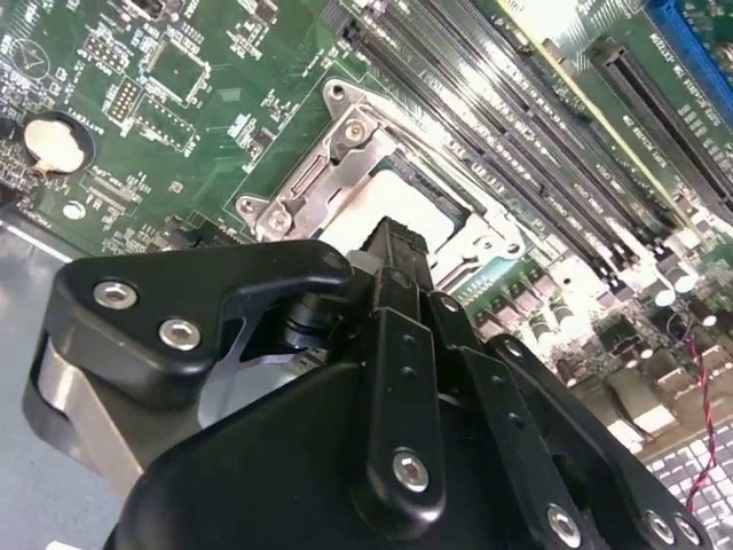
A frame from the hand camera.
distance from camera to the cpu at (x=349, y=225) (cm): 17.8
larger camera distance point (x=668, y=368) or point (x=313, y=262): point (x=668, y=368)
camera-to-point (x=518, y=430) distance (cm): 8.4
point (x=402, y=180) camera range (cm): 16.9
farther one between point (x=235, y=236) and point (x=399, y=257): point (x=235, y=236)
